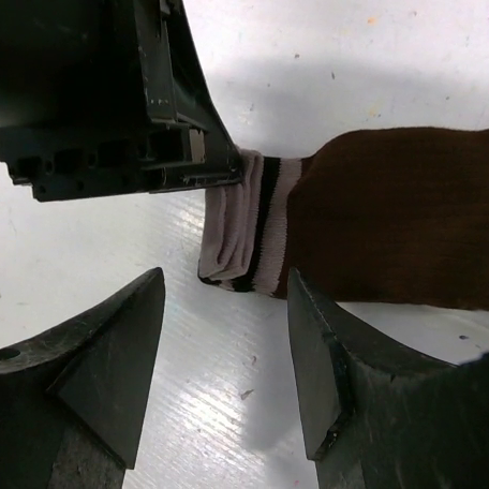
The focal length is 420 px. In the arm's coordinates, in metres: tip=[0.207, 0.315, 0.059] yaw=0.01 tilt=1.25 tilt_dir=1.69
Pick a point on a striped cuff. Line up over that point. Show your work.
Striped cuff: pixel (246, 218)
Where the gripper would land: (267, 307)
Offset right in the image ≈ -0.006 m
Offset up in the image ≈ 0.040 m
Image right, in the arm's axes = (cos(yaw), sin(yaw)) = (cos(0.01), sin(0.01)) = (1.000, 0.010)
Image up, in the arm's axes = (-sin(yaw), cos(yaw)) = (-0.010, 1.000)
Move = offset right * image right + offset up * image up = -0.006 * (1.000, 0.010) + 0.040 * (-0.010, 1.000) = (-0.006, 0.040) m
Goal = tip + move = (0.207, 0.315) + (-0.006, 0.040) = (0.201, 0.355) m
Distance to move = sqrt((-0.006)^2 + 0.040^2) = 0.040 m
Lined up before moving (within 0.02 m)? 0.040 >= 0.02, so no
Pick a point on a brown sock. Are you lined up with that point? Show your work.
Brown sock: pixel (429, 216)
Where the gripper would land: (267, 307)
Offset right in the image ≈ 0.074 m
Offset up in the image ≈ 0.033 m
Image right, in the arm's axes = (cos(yaw), sin(yaw)) = (cos(0.01), sin(0.01)) = (1.000, 0.010)
Image up, in the arm's axes = (-sin(yaw), cos(yaw)) = (-0.010, 1.000)
Move = offset right * image right + offset up * image up = 0.074 * (1.000, 0.010) + 0.033 * (-0.010, 1.000) = (0.074, 0.034) m
Goal = tip + move = (0.207, 0.315) + (0.074, 0.034) = (0.281, 0.349) m
Distance to move = sqrt(0.074^2 + 0.034^2) = 0.081 m
Lined up (within 0.02 m)? 0.081 >= 0.02, so no
